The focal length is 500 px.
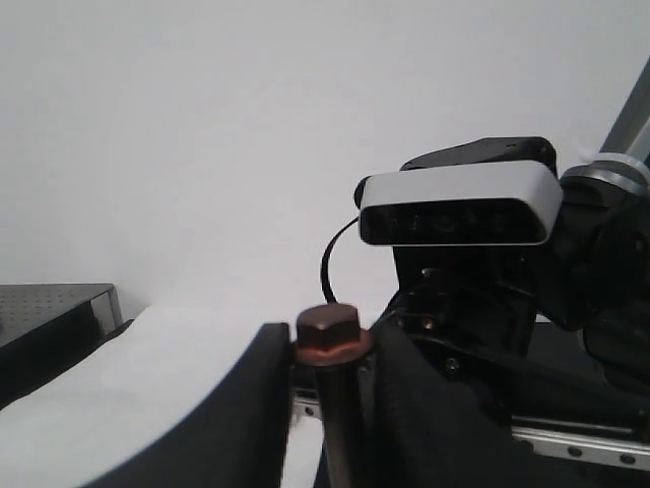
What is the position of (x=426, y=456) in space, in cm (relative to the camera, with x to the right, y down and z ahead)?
(1.3, 3.1, 6.7)

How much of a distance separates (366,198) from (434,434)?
0.451ft

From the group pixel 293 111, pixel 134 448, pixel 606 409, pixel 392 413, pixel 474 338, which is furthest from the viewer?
pixel 293 111

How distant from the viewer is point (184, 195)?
0.810 m

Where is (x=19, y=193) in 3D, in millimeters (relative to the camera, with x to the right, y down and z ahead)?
(-527, -49, 873)

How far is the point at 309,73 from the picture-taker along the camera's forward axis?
72.1 cm

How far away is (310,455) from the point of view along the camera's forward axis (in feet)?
1.554

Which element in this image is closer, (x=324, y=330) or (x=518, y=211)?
(x=324, y=330)

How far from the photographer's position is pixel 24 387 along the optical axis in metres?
0.693

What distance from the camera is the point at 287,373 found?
107 millimetres

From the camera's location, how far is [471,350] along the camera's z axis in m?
0.184

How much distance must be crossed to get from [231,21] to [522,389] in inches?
26.80

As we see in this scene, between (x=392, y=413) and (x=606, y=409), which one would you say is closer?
(x=392, y=413)

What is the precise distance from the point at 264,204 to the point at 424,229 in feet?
1.993

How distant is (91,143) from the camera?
819 mm

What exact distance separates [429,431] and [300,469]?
0.433 m

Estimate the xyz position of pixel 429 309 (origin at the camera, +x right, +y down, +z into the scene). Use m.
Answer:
(0.042, 0.035, 0.202)

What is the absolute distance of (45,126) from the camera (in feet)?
2.711

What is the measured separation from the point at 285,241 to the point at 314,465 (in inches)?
15.21

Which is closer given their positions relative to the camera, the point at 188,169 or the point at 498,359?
the point at 498,359

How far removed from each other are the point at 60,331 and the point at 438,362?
733mm

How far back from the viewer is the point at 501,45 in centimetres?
66.1

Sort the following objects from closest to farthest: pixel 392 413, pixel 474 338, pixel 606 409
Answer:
pixel 392 413 → pixel 606 409 → pixel 474 338
